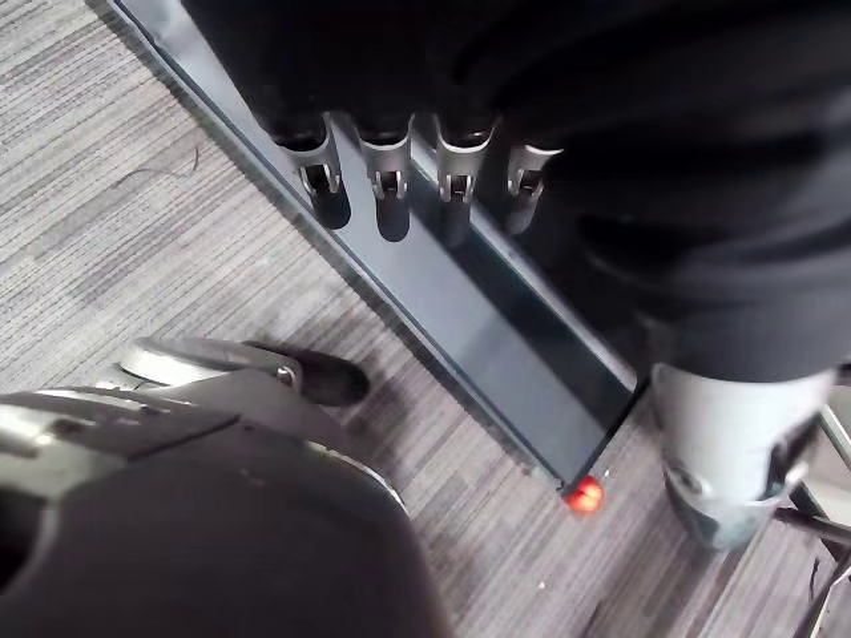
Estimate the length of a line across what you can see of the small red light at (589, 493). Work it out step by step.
True size ≈ 5.8 cm
Edges: (575, 510), (599, 483)
Size in pixels = √((599 - 575)² + (510 - 483)²) = 36 px
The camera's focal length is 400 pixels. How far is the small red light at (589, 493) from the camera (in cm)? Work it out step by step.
Depth = focal length × true size / size in pixels = 400 × 5.8 / 36 = 64.4 cm
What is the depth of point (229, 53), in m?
0.072
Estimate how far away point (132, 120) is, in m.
0.505
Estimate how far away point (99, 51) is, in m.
0.497
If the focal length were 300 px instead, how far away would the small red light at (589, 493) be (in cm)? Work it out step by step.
Depth = focal length × true size / size in pixels = 300 × 5.8 / 36 = 48.3 cm
